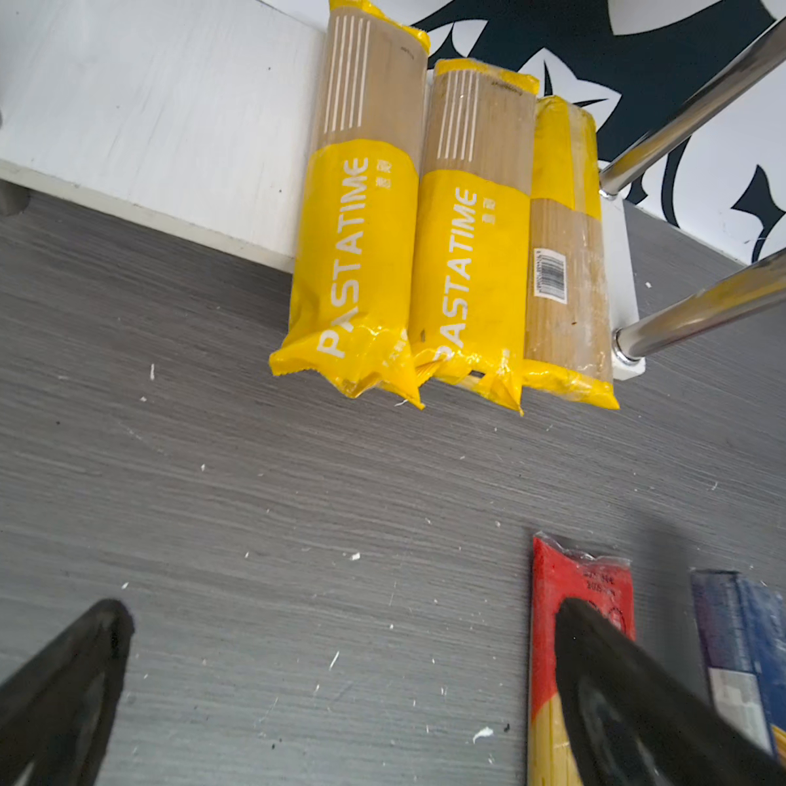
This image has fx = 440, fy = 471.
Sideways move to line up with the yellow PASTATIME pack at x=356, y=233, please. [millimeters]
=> 15mm to the right
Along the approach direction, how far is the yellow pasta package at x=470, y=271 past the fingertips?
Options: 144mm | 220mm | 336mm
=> 220mm
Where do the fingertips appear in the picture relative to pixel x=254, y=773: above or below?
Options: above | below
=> above
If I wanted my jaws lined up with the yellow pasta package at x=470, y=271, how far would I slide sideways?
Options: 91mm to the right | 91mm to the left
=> 91mm to the right
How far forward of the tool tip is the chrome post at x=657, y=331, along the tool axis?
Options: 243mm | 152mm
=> 243mm
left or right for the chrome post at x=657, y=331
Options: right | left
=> right
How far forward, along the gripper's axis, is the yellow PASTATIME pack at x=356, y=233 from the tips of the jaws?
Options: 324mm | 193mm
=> 193mm
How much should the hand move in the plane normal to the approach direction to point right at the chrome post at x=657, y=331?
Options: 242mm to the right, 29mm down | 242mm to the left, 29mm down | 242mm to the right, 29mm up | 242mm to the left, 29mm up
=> 242mm to the right, 29mm down
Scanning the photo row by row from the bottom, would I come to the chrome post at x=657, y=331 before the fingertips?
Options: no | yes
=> no
